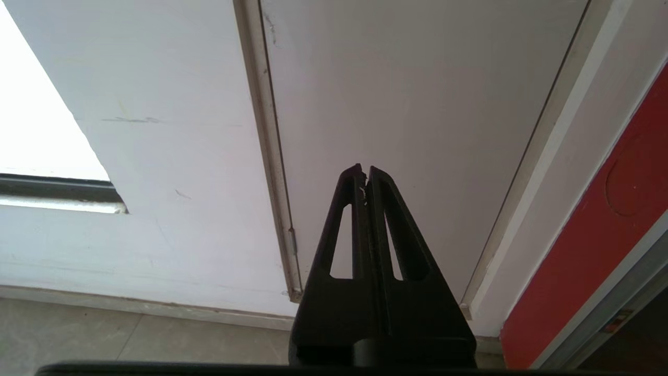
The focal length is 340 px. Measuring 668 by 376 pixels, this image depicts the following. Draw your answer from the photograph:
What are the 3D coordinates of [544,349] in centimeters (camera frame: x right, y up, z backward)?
(48.1, -35.8, -77.0)

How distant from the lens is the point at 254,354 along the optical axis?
1.131m

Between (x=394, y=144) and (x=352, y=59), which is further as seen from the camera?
(x=394, y=144)

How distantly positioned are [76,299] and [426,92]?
4.581 ft

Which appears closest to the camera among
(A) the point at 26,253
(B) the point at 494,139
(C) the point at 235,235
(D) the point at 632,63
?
(D) the point at 632,63

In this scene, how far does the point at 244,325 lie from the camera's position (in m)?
1.196

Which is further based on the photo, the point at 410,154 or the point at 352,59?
the point at 410,154

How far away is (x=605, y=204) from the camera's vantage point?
0.605 metres

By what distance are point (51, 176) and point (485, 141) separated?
1.117m

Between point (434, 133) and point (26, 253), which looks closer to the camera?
point (434, 133)

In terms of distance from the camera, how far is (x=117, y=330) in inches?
47.07

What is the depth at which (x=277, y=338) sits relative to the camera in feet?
3.829

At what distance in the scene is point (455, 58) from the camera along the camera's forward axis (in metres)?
0.573

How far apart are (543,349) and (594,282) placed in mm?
251

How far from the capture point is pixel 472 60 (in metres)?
0.572

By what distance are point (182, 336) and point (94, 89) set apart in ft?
2.857

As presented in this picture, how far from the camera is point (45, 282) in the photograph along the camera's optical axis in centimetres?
121.6

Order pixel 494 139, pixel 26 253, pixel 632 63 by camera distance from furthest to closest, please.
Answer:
pixel 26 253
pixel 494 139
pixel 632 63

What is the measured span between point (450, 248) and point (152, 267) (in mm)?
882

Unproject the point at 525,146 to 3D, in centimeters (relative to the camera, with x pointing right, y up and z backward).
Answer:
(37.5, 9.0, -66.2)

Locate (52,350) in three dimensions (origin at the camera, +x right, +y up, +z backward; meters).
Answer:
(-0.952, -0.538, -1.157)

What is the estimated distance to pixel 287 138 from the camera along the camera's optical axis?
723mm

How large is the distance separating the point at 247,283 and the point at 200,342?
0.322 metres
